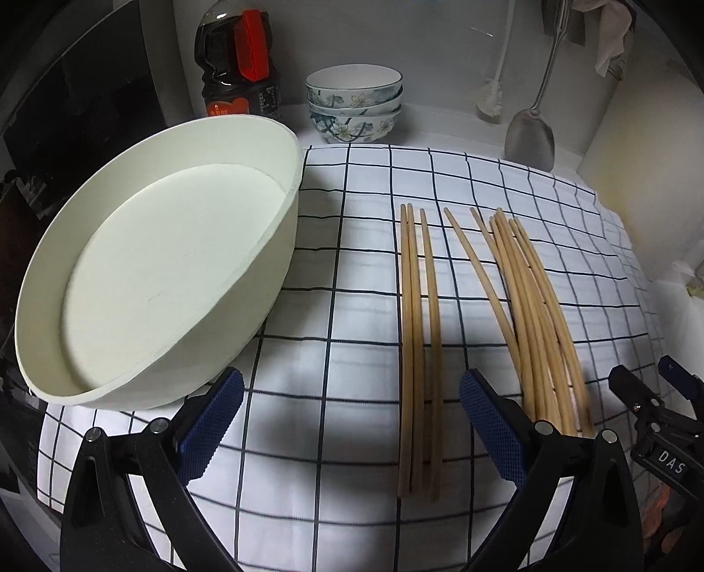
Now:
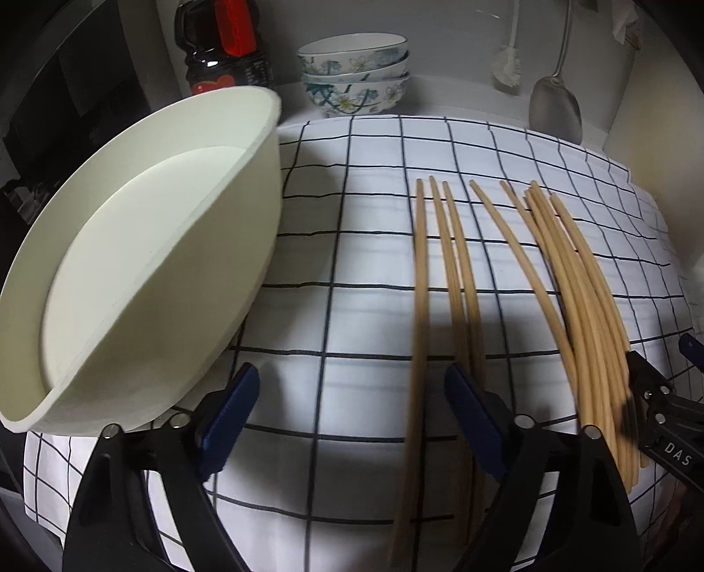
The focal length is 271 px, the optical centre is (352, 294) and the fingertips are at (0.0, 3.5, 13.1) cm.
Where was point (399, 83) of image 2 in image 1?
[391, 117]
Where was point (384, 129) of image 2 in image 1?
[376, 158]
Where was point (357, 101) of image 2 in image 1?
[355, 132]
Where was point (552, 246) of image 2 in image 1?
[507, 263]
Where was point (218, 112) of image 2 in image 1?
[237, 136]
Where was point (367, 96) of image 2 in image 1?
[363, 128]
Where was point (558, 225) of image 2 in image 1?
[515, 245]
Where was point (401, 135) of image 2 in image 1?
[390, 165]
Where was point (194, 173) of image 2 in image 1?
[215, 188]
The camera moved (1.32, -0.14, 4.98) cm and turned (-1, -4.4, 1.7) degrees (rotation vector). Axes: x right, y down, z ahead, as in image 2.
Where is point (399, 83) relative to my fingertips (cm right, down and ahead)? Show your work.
Match in image 1: (391, 117)
Lens distortion: too large to triangulate
Estimated depth ≈ 20.6 cm
Right of the camera ≈ 4.7 cm
Down from the camera ≈ -21.1 cm
Offset = (right, down, depth) - fingertips = (4.7, -21.1, 20.6) - (0.0, 3.5, 13.1) = (4.7, -24.6, 7.5) cm
Would closing now pinch that exact spot? no
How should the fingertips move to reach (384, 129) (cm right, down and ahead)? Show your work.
Match in image 1: (376, 158)
Lens distortion: too large to triangulate
Estimated depth ≈ 21.6 cm
Right of the camera ≈ 3.0 cm
Down from the camera ≈ -15.3 cm
Offset = (right, down, depth) - fingertips = (3.0, -15.3, 21.6) - (0.0, 3.5, 13.1) = (3.0, -18.8, 8.5) cm
Would closing now pinch that exact spot? no
